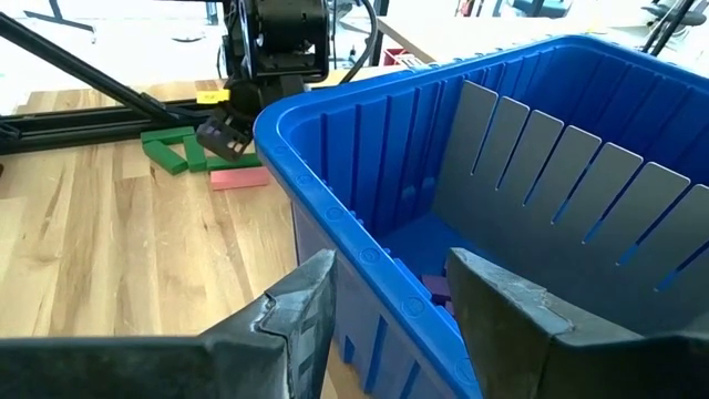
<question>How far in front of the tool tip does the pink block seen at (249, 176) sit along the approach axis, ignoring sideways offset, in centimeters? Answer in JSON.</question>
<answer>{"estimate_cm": 38.6}</answer>
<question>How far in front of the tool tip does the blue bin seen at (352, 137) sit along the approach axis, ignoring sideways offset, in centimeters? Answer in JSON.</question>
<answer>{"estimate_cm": 21.3}</answer>
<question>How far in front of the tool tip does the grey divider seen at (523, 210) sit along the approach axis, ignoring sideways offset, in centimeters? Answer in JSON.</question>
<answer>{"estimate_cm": 25.0}</answer>
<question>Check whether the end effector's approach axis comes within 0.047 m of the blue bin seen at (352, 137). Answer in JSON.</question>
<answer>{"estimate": true}</answer>
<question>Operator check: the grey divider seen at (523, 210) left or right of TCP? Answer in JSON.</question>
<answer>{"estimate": "right"}</answer>
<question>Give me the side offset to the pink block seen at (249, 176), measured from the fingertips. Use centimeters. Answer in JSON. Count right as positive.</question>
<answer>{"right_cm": -16.9}</answer>
